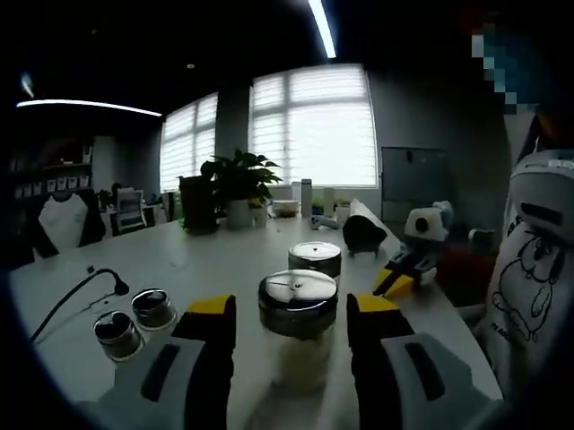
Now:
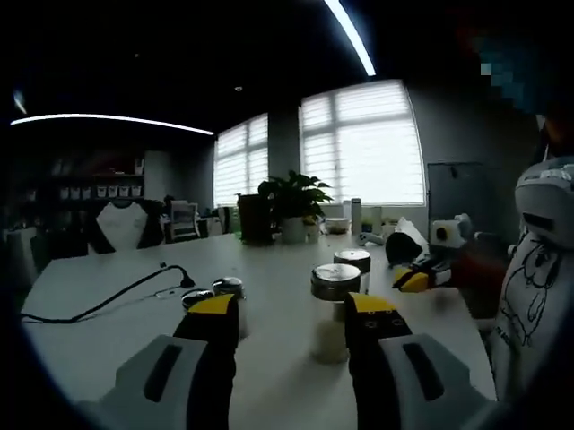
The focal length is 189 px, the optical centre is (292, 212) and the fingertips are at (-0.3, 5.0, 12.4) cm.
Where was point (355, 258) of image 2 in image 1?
[320, 257]
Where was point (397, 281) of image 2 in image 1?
[379, 286]
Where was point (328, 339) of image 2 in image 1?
[293, 364]
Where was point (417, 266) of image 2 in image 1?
[395, 264]
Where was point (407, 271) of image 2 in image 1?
[388, 273]
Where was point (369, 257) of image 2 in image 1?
[338, 255]
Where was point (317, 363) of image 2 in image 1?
[281, 394]
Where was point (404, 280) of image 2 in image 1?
[387, 285]
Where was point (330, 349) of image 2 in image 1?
[295, 377]
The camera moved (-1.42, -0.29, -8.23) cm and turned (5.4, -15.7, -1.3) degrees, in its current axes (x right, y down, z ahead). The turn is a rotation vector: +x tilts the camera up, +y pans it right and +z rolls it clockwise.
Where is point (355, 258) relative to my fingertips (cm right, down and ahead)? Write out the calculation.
In image 1: (320, 257)
Lens distortion: too large to triangulate
Depth by eye ≈ 23.6 cm
Right of the camera ≈ 8.4 cm
Down from the camera ≈ 6.1 cm
Offset = (right, down, depth) − fingertips = (8.4, 6.1, 23.6) − (-0.3, 5.0, 12.4) = (8.7, 1.1, 11.2) cm
Would the fingertips close on that exact spot? no
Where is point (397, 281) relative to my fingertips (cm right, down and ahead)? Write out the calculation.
In image 1: (379, 286)
Lens distortion: too large to triangulate
Depth by eye ≈ 24.6 cm
Right of the camera ≈ 16.3 cm
Down from the camera ≈ 10.7 cm
Offset = (right, down, depth) − fingertips = (16.3, 10.7, 24.6) − (-0.3, 5.0, 12.4) = (16.6, 5.7, 12.2) cm
Would the fingertips close on that exact spot? no
